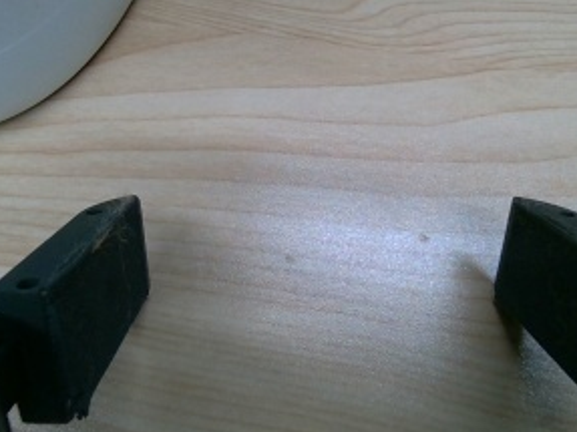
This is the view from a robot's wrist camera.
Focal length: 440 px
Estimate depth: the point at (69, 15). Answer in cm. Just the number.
11.5
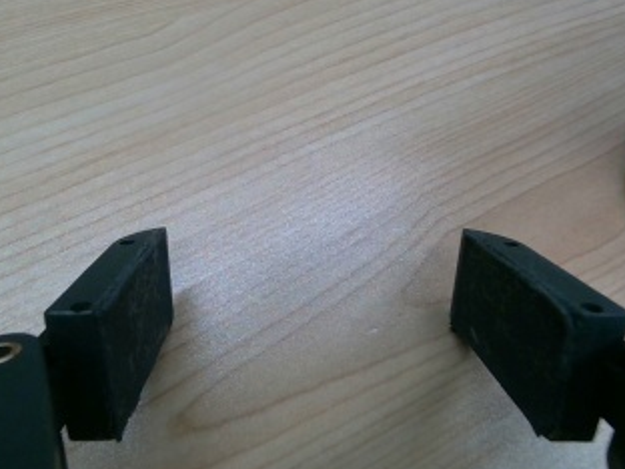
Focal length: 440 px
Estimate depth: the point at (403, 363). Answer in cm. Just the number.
10.4
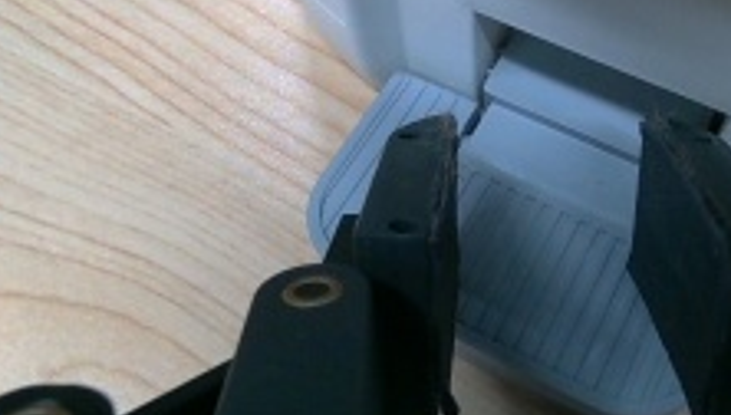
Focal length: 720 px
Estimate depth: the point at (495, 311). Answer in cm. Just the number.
11.1
